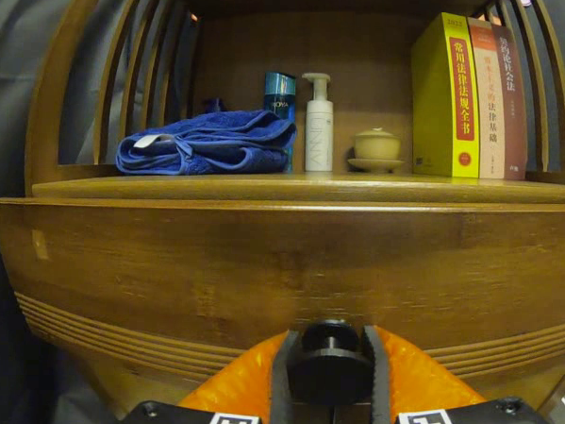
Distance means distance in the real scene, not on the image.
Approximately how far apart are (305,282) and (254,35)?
0.640 m

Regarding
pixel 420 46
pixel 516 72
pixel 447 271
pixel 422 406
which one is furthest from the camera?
pixel 420 46

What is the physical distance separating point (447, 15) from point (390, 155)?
1.003 feet

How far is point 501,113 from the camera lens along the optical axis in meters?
0.339

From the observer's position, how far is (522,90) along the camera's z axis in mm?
319

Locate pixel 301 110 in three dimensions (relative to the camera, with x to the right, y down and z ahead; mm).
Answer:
(32, -232, 579)

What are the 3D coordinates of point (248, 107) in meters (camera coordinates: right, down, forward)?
(-0.077, -0.247, 0.598)

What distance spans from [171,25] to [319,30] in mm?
314

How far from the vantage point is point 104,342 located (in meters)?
0.189

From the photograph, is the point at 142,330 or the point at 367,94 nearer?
the point at 142,330

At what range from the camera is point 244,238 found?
0.161 metres

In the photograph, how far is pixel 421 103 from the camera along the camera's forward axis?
489 mm

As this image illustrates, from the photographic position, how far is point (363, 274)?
0.155 meters

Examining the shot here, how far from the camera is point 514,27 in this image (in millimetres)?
301

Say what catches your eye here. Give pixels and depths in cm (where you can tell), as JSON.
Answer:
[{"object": "dark round drawer knob", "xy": [328, 366], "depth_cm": 11.4}, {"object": "pump bottle", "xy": [318, 125], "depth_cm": 54.9}, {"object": "countertop", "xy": [326, 189]}, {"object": "small lidded cup", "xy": [374, 146], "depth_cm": 50.3}, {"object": "folded blue towel", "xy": [207, 144]}]

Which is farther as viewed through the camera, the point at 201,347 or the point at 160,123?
the point at 160,123

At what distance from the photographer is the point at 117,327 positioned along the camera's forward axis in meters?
0.188

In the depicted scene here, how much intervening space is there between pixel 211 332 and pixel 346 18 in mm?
690
